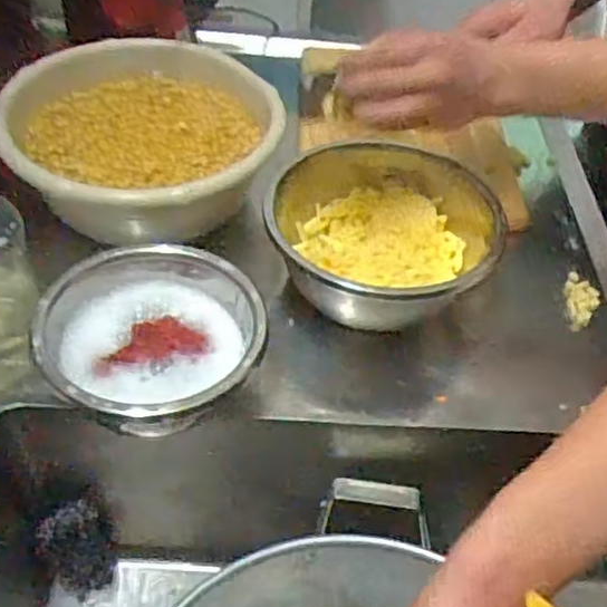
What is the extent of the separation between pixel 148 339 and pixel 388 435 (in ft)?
0.71

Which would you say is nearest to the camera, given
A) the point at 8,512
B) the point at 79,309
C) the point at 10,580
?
the point at 79,309

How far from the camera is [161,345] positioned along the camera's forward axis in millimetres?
593

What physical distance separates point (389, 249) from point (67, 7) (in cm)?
49.3

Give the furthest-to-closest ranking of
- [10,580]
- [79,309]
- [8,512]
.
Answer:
[10,580], [8,512], [79,309]

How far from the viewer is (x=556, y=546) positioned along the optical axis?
35.4 cm

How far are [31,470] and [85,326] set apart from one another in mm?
166

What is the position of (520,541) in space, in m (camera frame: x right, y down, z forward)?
(0.107, 0.118, 0.358)

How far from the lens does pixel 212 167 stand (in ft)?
2.33

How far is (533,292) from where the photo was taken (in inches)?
29.33

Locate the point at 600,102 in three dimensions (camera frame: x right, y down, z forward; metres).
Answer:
(0.250, -0.170, 0.610)

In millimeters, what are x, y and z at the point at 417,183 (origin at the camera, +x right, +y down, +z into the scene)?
(114, -120, 725)

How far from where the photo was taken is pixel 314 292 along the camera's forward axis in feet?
2.12

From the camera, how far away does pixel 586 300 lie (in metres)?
0.71

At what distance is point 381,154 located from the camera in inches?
28.39

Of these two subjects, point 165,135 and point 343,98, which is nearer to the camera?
point 343,98

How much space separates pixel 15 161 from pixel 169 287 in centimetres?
17.4

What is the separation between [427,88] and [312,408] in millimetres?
281

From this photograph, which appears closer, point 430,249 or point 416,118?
point 416,118

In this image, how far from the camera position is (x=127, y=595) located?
2.427 ft

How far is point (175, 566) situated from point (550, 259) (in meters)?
0.51

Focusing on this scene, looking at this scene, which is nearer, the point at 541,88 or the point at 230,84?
the point at 541,88

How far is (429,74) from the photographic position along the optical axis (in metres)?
0.59
